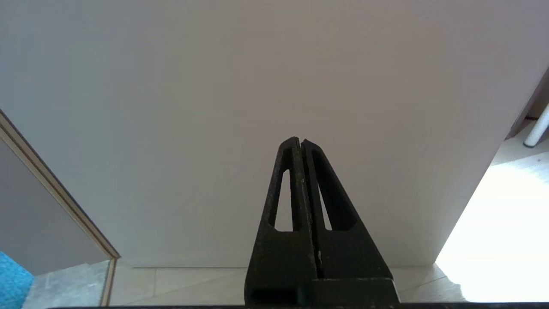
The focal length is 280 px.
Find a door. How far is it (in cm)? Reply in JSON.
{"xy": [274, 107], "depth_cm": 48.0}
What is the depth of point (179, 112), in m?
0.496
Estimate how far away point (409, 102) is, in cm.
46.0
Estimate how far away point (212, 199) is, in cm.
65.5
